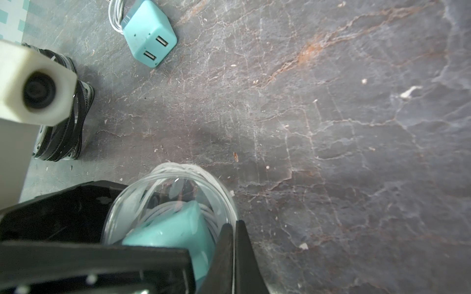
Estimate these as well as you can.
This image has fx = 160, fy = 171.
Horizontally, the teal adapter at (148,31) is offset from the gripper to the left.
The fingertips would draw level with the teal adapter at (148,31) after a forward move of 10.7 centimetres.
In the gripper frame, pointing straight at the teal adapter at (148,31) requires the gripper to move up.
